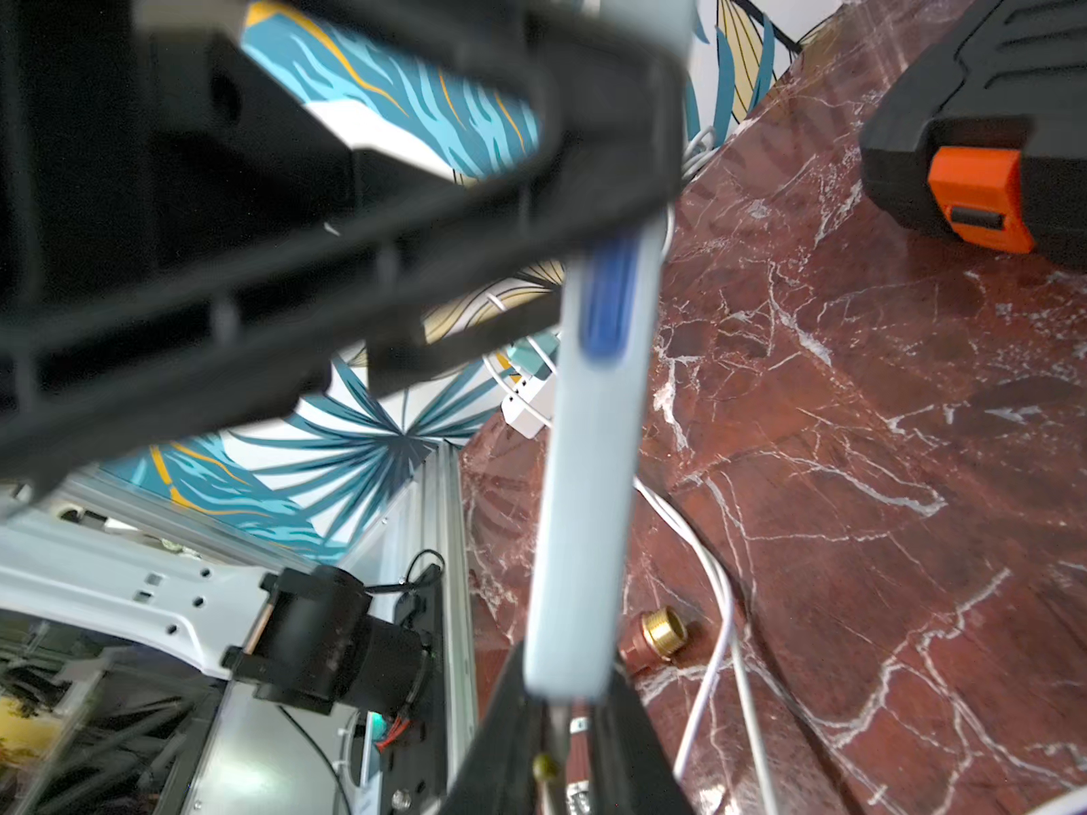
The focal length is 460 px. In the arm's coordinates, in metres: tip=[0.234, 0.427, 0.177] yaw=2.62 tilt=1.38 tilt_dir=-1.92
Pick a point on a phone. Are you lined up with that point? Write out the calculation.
Phone: pixel (590, 458)
Going straight down, the gripper lands at: (854, 801)
Offset right in the picture ~ 0.043 m (measured parallel to the ground, though from here the point appears left of the landing spot)
Offset up in the picture ~ -0.002 m
Picture right, in the arm's axes = (cos(yaw), sin(yaw)) = (cos(2.62), sin(2.62)) = (-0.867, 0.498)
Picture up, in the arm's axes = (-sin(yaw), cos(yaw)) = (-0.498, -0.867)
Move = offset right * picture right + offset up * picture up = 0.043 * (-0.867, 0.498) + (-0.002) * (-0.498, -0.867) = (-0.036, 0.023) m
Goal = tip + move = (0.234, 0.427) + (-0.036, 0.023) = (0.198, 0.450) m
Length of the move = sqrt((-0.036)**2 + 0.023**2) = 0.043 m
Lined up (within 0.02 m)? 0.043 >= 0.02, so no
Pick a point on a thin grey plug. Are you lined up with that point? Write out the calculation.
Thin grey plug: pixel (558, 727)
Going straight down, the gripper lands at: (854, 801)
Offset right in the picture ~ 0.010 m (measured parallel to the ground, though from here the point appears left of the landing spot)
Offset up in the picture ~ -0.016 m (measured parallel to the ground, though from here the point appears above the landing spot)
Picture right, in the arm's axes = (cos(yaw), sin(yaw)) = (cos(2.62), sin(2.62)) = (-0.867, 0.498)
Picture up, in the arm's axes = (-sin(yaw), cos(yaw)) = (-0.498, -0.867)
Move = offset right * picture right + offset up * picture up = 0.010 * (-0.867, 0.498) + (-0.016) * (-0.498, -0.867) = (-0.001, 0.019) m
Goal = tip + move = (0.234, 0.427) + (-0.001, 0.019) = (0.233, 0.446) m
Length of the move = sqrt((-0.001)**2 + 0.019**2) = 0.019 m
Lined up (within 0.02 m)? 0.019 < 0.02, so yes
